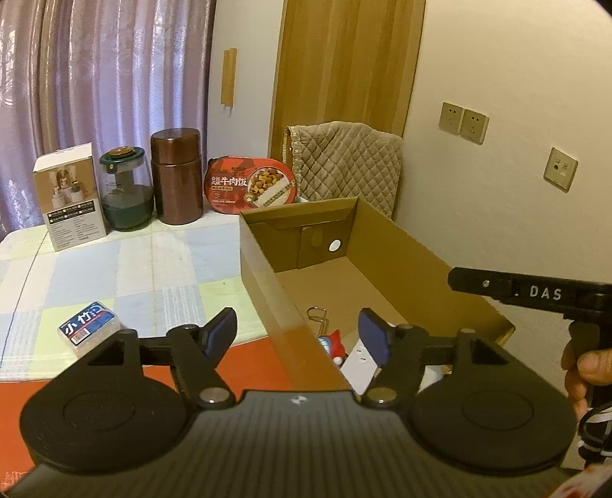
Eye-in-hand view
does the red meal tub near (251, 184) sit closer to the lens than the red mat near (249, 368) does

no

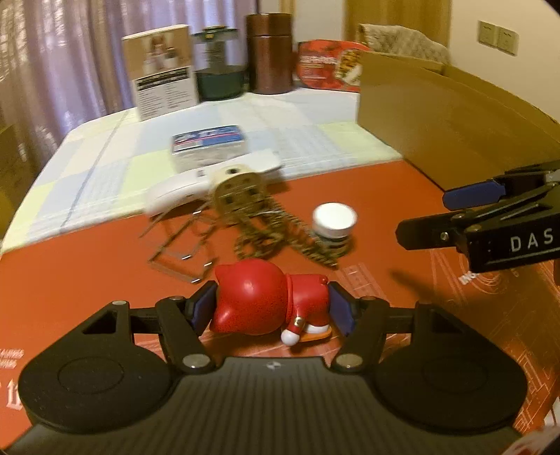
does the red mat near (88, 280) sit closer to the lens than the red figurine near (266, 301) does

no

